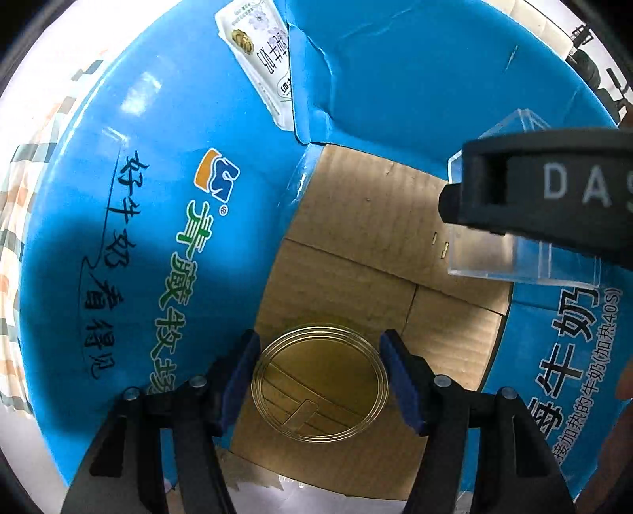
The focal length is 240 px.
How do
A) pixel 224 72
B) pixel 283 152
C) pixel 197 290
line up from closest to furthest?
pixel 224 72 < pixel 197 290 < pixel 283 152

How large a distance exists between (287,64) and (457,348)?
0.189 metres

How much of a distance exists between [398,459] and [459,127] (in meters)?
0.216

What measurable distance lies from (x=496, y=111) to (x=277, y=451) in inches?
9.58

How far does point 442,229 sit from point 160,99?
0.501 ft

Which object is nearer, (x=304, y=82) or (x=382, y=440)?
(x=304, y=82)

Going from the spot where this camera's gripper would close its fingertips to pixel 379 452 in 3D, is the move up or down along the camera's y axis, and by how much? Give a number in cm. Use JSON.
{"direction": "down", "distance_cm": 8.9}

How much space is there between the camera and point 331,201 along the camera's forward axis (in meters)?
0.134

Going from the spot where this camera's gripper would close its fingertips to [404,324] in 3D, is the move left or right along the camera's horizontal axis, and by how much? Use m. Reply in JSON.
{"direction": "right", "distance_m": 0.051}

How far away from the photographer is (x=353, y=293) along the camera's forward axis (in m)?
0.134

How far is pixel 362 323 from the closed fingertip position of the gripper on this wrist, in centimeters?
2.6

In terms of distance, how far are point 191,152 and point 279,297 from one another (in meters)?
0.089

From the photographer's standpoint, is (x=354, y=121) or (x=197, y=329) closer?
(x=197, y=329)

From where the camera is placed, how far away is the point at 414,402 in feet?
0.204

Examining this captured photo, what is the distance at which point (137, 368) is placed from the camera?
0.066 metres

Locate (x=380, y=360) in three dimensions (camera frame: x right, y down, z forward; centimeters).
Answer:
(2.6, 3.9, 9.6)

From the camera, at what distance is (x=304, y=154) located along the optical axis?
0.422 ft

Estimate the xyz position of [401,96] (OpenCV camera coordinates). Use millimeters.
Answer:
(45, -92, 100)

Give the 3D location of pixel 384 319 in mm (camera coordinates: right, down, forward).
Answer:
(38, 29, 134)

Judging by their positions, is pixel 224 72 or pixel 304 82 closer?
pixel 224 72

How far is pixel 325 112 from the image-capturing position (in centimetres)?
11.9

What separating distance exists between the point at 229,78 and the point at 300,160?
0.221 ft

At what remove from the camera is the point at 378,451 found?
0.125 m

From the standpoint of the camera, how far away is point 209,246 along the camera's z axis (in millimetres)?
90

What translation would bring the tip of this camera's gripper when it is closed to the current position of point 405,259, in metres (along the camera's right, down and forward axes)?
(0.050, -0.040, 0.003)

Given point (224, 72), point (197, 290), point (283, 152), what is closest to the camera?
point (224, 72)

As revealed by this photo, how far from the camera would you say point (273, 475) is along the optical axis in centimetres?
12.0
